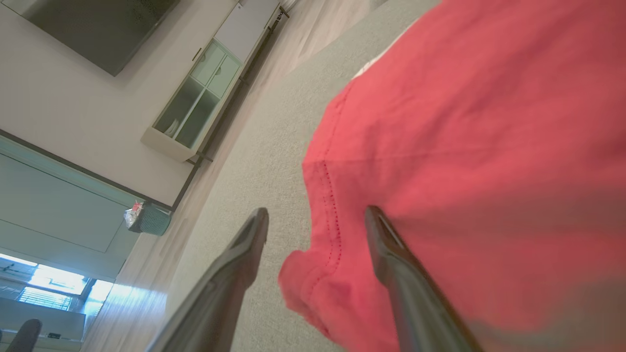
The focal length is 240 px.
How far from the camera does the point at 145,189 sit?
76.69 inches

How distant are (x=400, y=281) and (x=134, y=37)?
105.10 inches

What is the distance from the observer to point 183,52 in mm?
2160

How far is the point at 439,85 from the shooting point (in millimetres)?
78

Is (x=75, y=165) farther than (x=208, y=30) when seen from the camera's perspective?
No

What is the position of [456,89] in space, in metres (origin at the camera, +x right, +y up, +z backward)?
(0.046, 0.034, -0.076)

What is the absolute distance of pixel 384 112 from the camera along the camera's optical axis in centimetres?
9.1

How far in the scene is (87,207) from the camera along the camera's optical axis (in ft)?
6.338

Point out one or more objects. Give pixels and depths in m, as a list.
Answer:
- red hem [332, 230]: 0.110 m

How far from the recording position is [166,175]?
2037mm

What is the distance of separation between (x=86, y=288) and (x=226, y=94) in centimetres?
229.3

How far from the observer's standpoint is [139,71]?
1928 millimetres

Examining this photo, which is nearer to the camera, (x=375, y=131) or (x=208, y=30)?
(x=375, y=131)

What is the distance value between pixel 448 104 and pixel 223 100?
91.44 inches

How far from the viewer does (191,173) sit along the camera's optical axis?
217.7cm

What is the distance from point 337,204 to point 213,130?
2424 mm

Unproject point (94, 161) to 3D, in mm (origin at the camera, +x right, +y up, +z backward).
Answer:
(-1634, 258, -1747)

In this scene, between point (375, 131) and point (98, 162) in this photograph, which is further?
point (98, 162)
